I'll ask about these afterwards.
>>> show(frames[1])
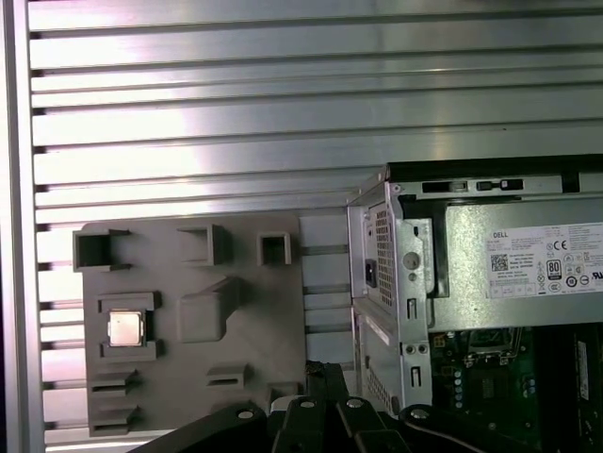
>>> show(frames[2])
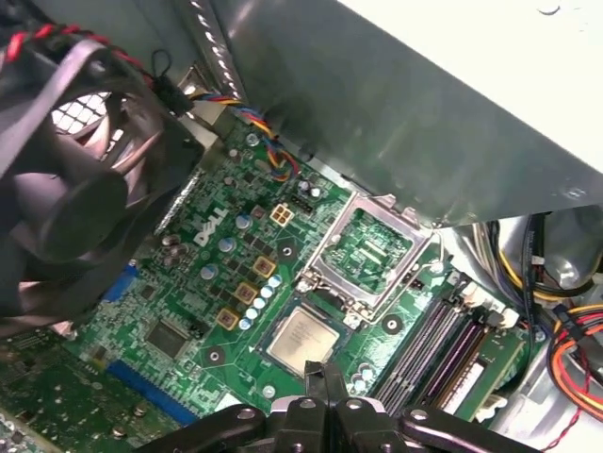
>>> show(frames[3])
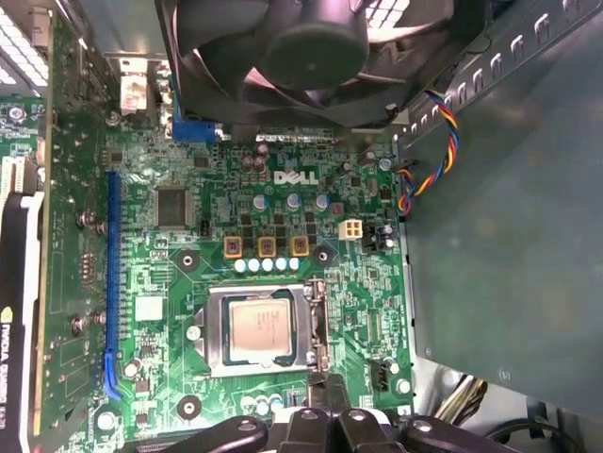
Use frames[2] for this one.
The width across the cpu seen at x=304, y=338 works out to 0.033 m.
